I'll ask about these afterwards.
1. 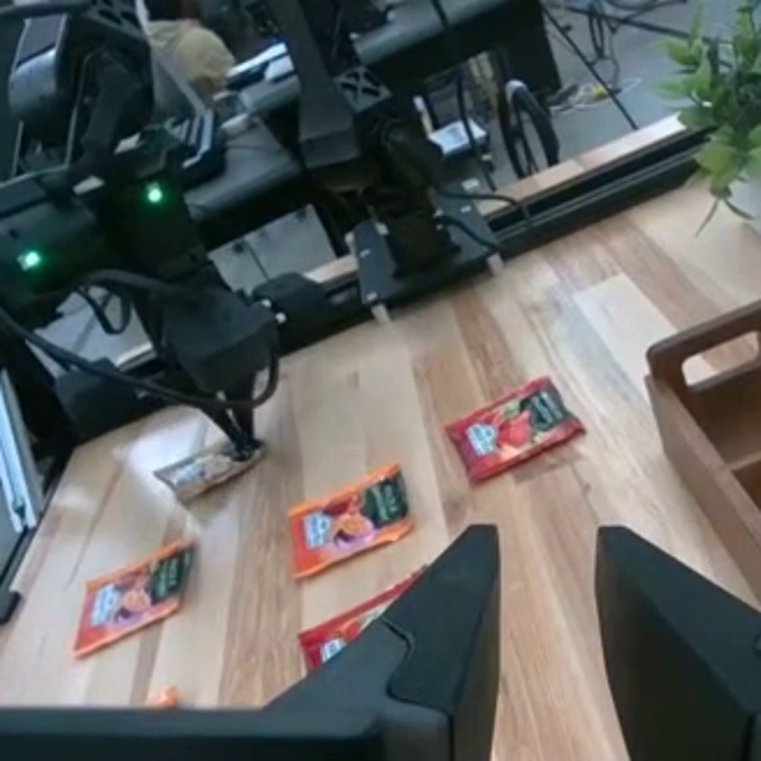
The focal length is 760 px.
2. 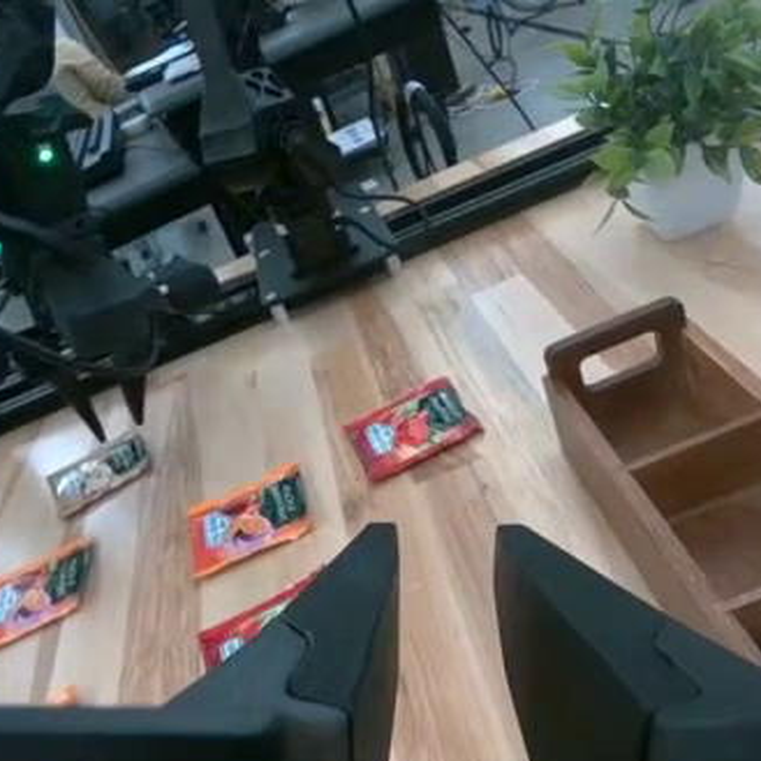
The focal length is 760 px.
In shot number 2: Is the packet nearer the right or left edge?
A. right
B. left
B
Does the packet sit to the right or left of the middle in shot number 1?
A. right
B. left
A
